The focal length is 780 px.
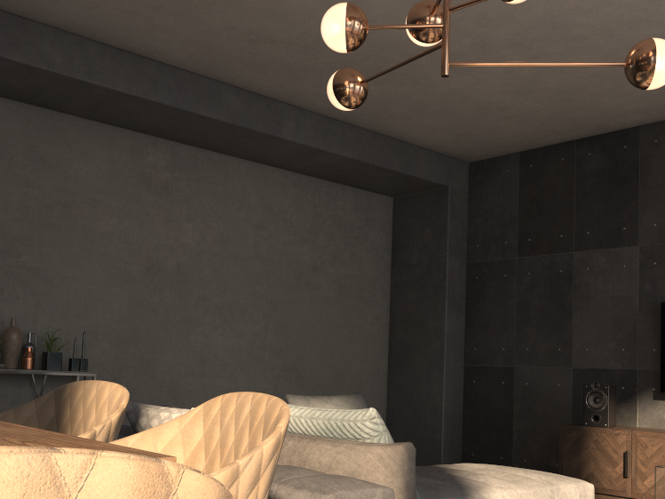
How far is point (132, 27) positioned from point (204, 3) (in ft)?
2.07

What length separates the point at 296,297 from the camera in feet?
24.0

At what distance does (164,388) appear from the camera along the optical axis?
20.6 ft

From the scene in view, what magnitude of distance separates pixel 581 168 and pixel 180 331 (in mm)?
3793

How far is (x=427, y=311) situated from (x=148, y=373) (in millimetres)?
2932

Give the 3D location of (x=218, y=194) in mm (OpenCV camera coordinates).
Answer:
(-989, -471, 6831)

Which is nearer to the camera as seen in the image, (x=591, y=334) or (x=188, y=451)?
(x=188, y=451)

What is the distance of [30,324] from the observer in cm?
557

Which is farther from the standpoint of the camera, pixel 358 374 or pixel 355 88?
pixel 358 374

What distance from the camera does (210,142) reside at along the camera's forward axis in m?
6.57

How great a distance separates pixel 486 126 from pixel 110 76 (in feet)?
10.6

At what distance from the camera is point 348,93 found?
3601 mm

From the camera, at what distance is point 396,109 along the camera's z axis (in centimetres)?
657

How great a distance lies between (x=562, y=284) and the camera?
7.10 metres

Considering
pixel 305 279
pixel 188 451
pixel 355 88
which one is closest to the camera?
pixel 188 451

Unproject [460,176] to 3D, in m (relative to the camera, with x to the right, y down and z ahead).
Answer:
(1.26, -0.72, 7.95)

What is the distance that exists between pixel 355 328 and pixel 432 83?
9.08 feet

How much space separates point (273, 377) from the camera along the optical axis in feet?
23.1

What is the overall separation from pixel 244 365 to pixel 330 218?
1753 mm

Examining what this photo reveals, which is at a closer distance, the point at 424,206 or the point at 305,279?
the point at 305,279

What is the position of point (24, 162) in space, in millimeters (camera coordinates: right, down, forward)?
(-2243, -630, 5673)

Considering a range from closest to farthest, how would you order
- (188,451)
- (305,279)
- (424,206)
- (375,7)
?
(188,451) < (375,7) < (305,279) < (424,206)

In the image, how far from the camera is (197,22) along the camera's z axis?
505 cm
